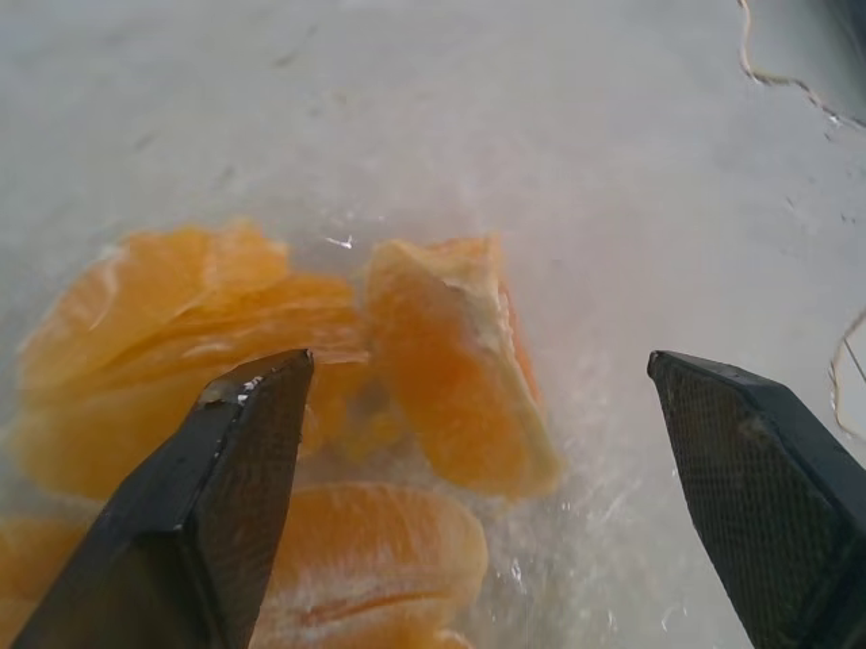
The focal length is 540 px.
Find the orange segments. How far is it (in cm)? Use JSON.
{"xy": [455, 367], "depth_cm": 10.7}
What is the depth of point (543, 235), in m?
0.159
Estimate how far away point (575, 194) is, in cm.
16.9
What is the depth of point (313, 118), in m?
0.148
